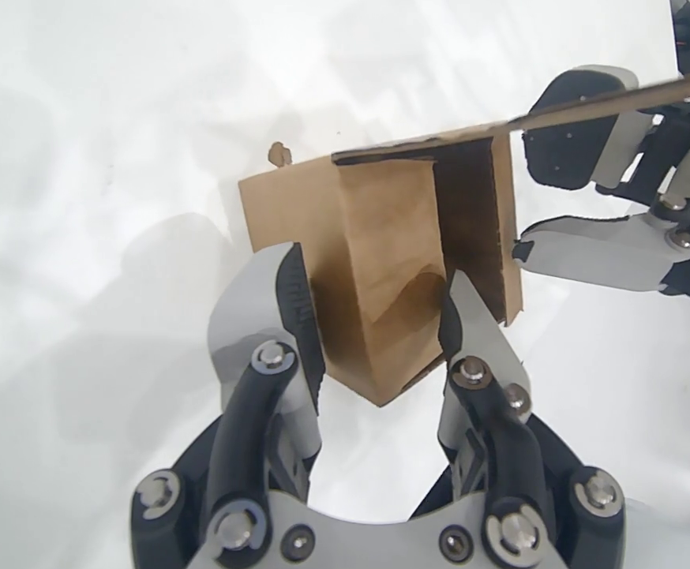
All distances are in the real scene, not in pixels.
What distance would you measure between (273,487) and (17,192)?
0.415ft

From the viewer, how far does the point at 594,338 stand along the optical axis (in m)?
1.915

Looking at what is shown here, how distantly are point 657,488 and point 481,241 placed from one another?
4.261 metres

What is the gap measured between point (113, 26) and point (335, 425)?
202 mm

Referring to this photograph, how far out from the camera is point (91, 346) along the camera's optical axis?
0.143 meters

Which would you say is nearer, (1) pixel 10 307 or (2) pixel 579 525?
(2) pixel 579 525

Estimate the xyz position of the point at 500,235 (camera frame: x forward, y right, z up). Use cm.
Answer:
(13.9, 5.9, 1.9)

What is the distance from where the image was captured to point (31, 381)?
13.5 centimetres

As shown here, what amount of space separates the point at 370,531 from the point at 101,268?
0.131 m

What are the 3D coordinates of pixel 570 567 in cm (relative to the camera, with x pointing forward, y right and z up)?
(5.8, 3.7, -4.7)

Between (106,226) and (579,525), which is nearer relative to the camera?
(579,525)

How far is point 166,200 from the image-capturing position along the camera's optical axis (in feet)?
0.494

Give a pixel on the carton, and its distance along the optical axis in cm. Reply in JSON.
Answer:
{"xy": [386, 233], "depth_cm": 12.0}

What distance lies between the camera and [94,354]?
14.4 cm

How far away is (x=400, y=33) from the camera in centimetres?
19.9

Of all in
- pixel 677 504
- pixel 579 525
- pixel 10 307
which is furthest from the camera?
pixel 677 504

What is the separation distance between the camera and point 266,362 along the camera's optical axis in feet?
0.300

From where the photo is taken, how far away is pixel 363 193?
0.374 ft
